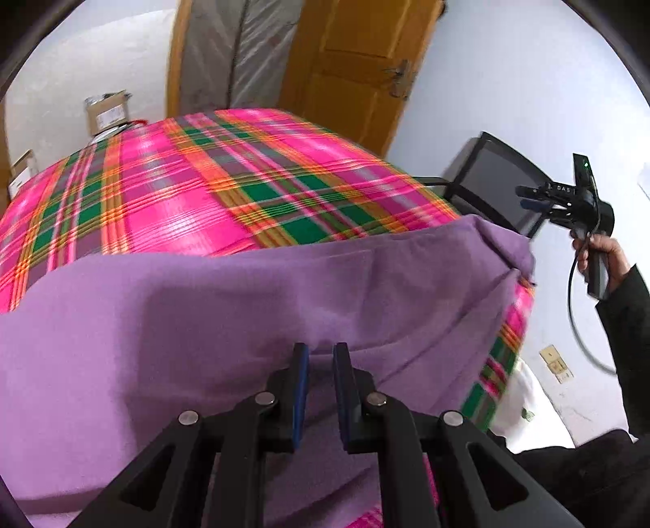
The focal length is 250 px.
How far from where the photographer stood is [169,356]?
0.11m

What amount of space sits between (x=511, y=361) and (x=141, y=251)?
0.36 m

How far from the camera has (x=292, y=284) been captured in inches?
6.34

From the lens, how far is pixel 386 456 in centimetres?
5.2

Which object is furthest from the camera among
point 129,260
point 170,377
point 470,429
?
point 129,260

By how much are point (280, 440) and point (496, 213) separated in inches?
44.65

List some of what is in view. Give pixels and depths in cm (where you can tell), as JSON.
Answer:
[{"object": "table", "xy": [171, 191], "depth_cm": 23.2}, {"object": "orange door", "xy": [358, 65]}, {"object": "purple garment", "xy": [244, 317], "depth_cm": 14.0}]

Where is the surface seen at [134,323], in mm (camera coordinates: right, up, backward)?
(-107, -22, -111)

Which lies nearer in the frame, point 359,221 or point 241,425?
point 241,425

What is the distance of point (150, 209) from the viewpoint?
207 mm

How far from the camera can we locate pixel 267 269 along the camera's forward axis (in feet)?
0.53

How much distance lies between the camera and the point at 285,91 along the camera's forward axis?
4.372ft

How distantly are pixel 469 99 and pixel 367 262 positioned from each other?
1142mm

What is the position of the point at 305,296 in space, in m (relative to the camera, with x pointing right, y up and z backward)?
(-0.011, -0.007, -0.159)

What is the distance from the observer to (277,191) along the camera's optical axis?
269mm

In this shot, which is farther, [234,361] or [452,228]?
[452,228]

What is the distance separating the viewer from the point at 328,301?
16.4 centimetres

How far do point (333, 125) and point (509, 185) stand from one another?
92.3 cm
